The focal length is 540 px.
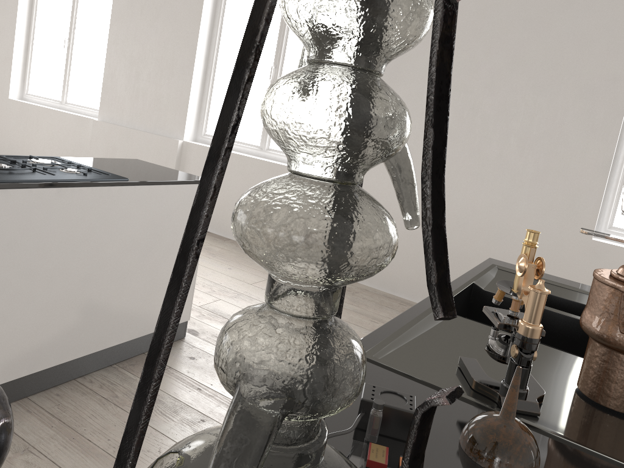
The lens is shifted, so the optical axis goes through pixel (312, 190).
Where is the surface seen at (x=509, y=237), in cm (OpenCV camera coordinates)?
(146, 35, 397)

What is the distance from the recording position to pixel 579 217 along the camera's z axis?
3.73 metres

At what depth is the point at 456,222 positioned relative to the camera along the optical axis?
4159mm

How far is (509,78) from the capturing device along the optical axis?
3933 millimetres

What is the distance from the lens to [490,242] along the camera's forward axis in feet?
13.2

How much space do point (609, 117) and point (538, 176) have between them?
592mm

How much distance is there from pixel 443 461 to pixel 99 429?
1.74 meters

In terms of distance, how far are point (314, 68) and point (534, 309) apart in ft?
2.47

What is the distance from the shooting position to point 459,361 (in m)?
1.05

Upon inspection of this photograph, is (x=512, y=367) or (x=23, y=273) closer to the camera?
(x=512, y=367)

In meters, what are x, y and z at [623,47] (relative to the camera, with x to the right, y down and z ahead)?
(2.06, -0.95, 3.57)

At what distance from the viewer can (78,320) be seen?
2301 millimetres

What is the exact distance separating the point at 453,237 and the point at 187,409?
8.38ft

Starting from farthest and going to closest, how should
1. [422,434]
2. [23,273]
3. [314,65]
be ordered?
[23,273]
[314,65]
[422,434]

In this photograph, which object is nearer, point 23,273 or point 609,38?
point 23,273

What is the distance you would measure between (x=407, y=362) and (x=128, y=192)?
1.71 meters

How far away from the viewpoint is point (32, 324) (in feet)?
6.93

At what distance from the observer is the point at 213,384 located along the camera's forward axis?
2528 mm

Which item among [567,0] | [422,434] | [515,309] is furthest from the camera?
[567,0]

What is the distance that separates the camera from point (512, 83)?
3.92 metres

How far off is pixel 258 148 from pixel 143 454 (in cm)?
359

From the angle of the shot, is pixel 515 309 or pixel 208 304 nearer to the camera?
pixel 515 309

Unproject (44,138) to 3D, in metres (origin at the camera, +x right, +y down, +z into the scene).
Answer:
(-3.33, -0.66, 6.71)
